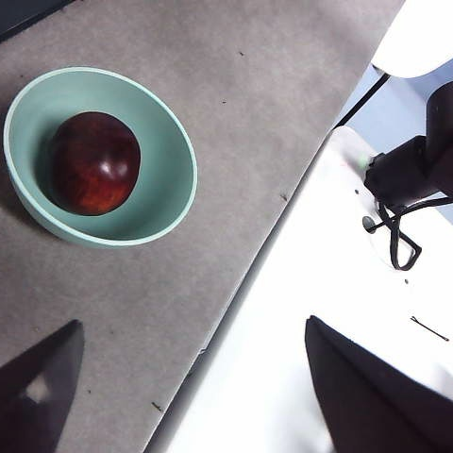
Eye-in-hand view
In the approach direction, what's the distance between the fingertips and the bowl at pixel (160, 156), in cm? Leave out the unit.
20.5
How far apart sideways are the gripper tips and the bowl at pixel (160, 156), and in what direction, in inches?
left by 1.0
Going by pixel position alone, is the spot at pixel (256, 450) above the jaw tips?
no
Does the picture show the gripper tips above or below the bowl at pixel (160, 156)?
below
